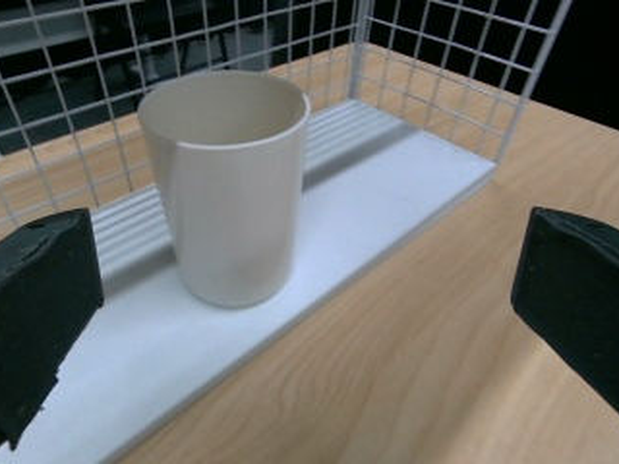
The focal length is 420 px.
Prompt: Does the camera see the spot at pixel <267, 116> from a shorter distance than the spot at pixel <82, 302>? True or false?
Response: False.

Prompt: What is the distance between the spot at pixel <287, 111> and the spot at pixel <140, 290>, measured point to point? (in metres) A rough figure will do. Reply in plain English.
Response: The real-world distance between the spot at pixel <287, 111> and the spot at pixel <140, 290> is approximately 0.13 m.

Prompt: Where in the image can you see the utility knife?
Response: I don't see a utility knife.

